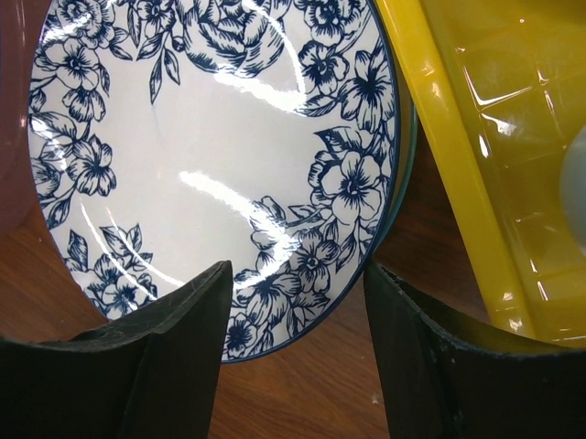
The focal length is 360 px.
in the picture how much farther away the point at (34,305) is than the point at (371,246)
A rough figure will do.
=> 8 inches.
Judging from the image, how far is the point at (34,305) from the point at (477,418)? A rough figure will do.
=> 16 inches.
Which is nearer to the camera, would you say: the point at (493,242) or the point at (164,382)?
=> The point at (164,382).
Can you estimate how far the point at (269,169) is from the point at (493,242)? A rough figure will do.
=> 4 inches.
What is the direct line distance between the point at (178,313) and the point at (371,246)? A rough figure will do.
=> 3 inches.
